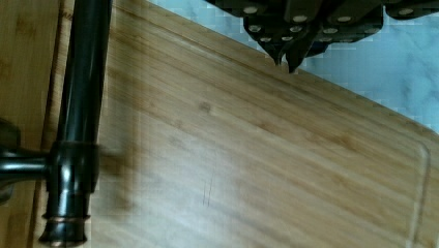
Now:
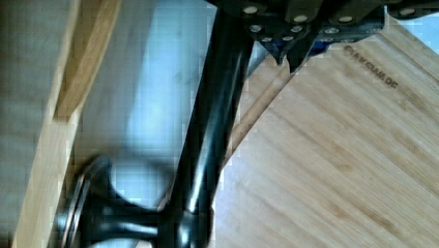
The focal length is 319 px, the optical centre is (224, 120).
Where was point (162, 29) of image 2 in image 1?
out of view
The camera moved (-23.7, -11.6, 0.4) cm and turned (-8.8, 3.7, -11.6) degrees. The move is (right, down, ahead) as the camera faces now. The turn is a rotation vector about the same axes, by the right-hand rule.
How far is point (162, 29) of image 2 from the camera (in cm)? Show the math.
Match in image 1: out of view, so can't triangulate
Depth ≈ 21.7 cm
